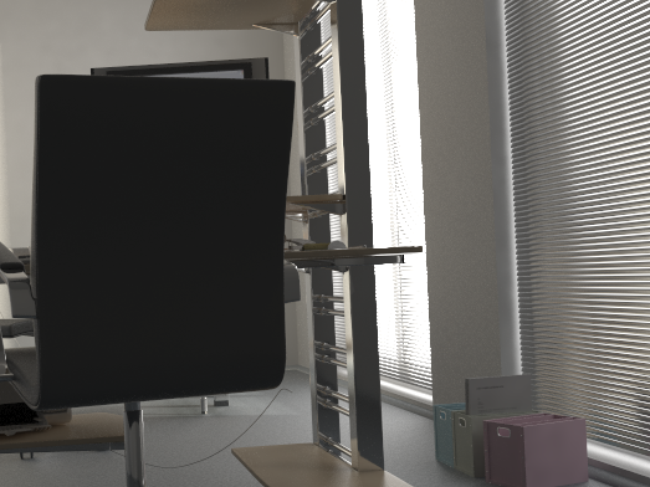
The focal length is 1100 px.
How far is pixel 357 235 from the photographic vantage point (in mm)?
3005

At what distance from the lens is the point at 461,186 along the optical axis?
4.56 meters

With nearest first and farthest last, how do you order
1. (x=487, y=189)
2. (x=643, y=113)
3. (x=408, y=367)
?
(x=643, y=113)
(x=487, y=189)
(x=408, y=367)

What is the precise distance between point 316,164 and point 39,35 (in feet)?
14.8

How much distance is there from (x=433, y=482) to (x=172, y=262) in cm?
175

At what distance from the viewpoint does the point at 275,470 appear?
3.04 meters

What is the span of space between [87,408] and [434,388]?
1.98m

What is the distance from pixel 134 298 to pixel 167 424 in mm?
3189

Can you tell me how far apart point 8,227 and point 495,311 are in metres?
4.11

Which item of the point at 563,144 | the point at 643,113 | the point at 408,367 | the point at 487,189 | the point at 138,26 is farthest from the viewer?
the point at 138,26

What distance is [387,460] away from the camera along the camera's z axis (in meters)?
3.93

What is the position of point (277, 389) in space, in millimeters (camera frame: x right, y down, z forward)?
(-277, 855, 6430)

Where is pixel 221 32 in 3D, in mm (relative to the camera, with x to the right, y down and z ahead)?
(-719, -1463, 7673)

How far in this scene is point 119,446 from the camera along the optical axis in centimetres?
282

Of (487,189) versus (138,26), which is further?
(138,26)

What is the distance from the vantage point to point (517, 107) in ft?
13.7

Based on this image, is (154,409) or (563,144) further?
(154,409)

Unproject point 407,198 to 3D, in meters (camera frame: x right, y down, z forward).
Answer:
(0.42, -0.24, 5.84)

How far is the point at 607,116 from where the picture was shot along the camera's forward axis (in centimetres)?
353

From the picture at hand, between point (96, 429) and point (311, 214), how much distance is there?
3.20 ft

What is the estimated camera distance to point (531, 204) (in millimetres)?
4099

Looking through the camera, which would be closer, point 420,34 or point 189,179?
point 189,179

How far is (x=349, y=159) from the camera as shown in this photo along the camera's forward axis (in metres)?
3.01
